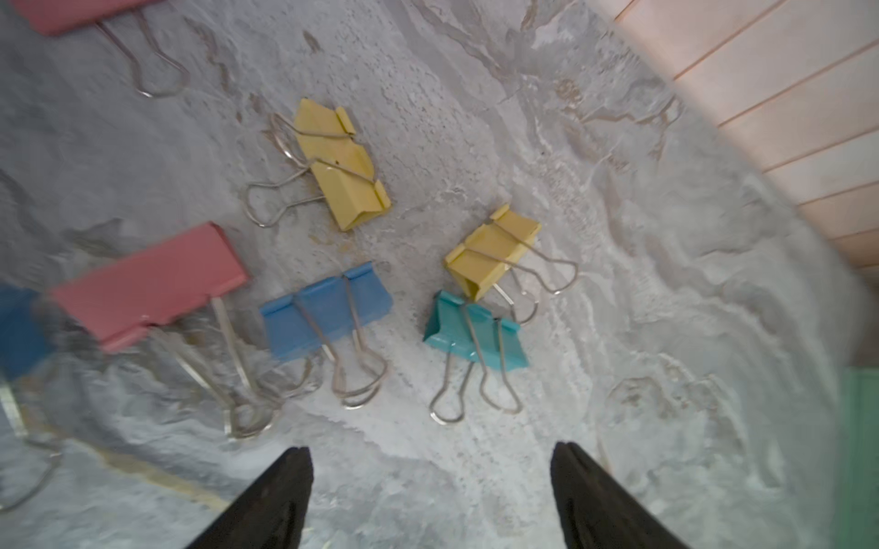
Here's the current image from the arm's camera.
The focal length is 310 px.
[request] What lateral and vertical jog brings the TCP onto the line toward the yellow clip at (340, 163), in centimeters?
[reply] 4.0 cm to the left and 7.0 cm up
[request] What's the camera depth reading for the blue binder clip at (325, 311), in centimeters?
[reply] approximately 12.7 cm
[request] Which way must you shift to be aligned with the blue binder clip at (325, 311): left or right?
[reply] left
